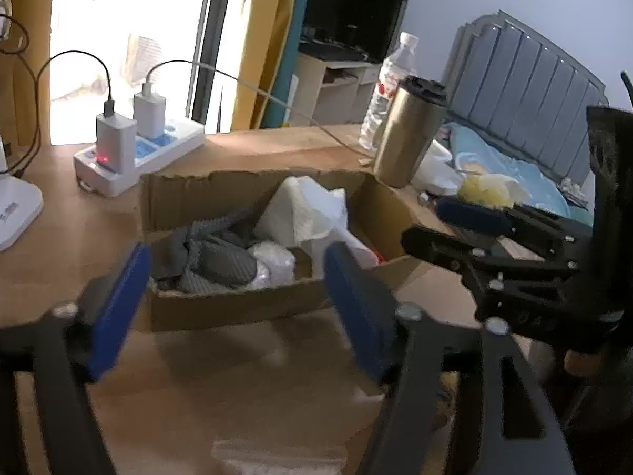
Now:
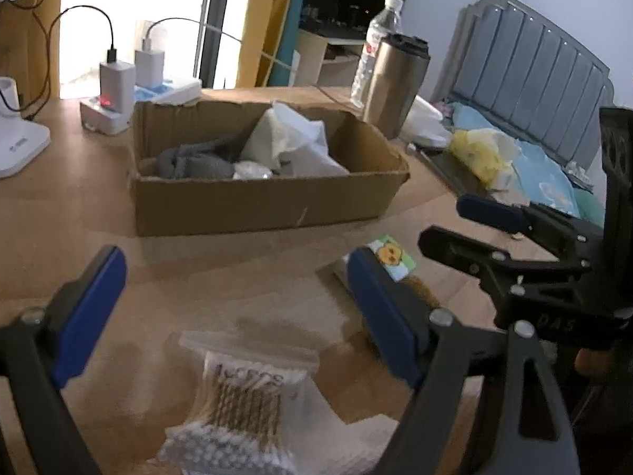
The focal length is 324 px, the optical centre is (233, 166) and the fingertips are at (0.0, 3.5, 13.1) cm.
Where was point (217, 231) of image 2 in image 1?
[238, 324]
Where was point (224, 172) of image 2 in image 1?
[247, 267]
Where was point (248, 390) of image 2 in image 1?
out of view
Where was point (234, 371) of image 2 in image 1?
out of view
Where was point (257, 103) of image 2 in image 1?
[276, 172]
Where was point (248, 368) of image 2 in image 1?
out of view
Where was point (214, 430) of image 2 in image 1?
out of view
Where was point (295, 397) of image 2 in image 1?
out of view
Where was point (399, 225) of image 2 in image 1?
[417, 293]
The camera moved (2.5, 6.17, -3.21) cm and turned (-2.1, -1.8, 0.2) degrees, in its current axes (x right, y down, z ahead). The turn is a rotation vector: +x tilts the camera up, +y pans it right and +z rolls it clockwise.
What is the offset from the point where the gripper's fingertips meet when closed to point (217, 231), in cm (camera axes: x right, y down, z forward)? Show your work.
Same point in image 1: (238, 324)
Lens distortion: too large to triangulate
Depth ~ 27.3 cm
Right of the camera = (x - centre x) * depth / focal length = (217 - 233) * 27.3 / 324 = -1.3 cm
Down from the camera = (y - centre y) * depth / focal length = (231 - 166) * 27.3 / 324 = 5.5 cm
Offset = (right, down, depth) - fingertips = (-1.3, 5.5, 27.3) - (0.0, 3.5, 13.1) = (-1.3, 2.0, 14.2) cm
If I closed now, would that point be between the fingertips? no
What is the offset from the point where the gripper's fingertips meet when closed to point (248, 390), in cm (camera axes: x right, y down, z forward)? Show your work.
Same point in image 1: out of view, so can't triangulate
Depth ~ 14.0 cm
Right of the camera ~ 0.8 cm
Down from the camera ~ 11.8 cm
Offset = (right, down, depth) - fingertips = (0.8, 11.8, 14.0) - (0.0, 3.5, 13.1) = (0.8, 8.3, 0.9) cm
If I closed now, would that point be between the fingertips? no
